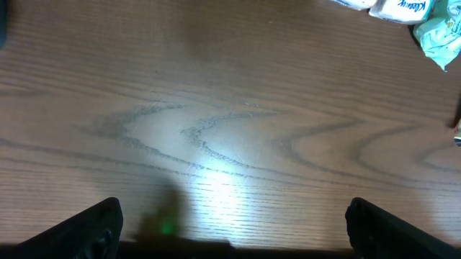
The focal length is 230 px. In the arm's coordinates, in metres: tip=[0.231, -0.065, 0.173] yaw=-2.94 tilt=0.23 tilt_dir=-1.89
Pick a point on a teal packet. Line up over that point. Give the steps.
Teal packet: at (437, 33)
Spot straight below the gripper: (212, 119)
Offset right in the picture ≈ 0.239 m
Offset up in the picture ≈ 0.094 m
Picture right, in the arm's axes = (cos(yaw), sin(yaw)) = (cos(-2.94), sin(-2.94)) = (-0.980, -0.200)
Picture up, in the arm's axes = (-sin(yaw), cos(yaw)) = (0.200, -0.980)
Move = offset right × picture right + offset up × picture up = 0.239 × (-0.980, -0.200) + 0.094 × (0.200, -0.980) = (-0.215, -0.140) m
Target = tip + move = (0.231, -0.065) + (-0.215, -0.140) = (0.016, -0.205) m
Distance to move = √((-0.215)² + (-0.140)²) = 0.257 m
Lined up already (within 0.02 m)? 0.257 ≥ 0.02, so no
